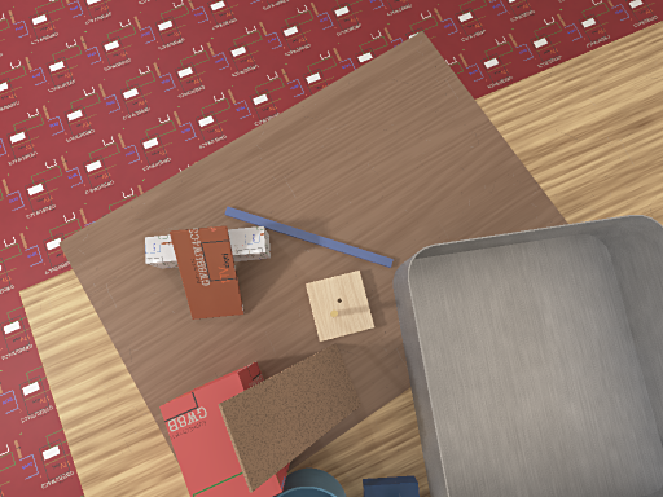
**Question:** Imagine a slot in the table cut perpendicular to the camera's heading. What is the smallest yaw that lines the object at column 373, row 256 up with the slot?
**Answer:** 18°

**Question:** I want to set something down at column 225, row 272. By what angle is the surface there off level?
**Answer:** 36°

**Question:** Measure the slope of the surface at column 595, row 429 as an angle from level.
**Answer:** 0°

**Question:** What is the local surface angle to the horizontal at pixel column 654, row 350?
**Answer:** 90°

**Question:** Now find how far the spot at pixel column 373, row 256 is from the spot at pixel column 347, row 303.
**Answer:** 3 inches

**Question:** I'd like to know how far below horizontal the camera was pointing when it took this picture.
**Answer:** 80°

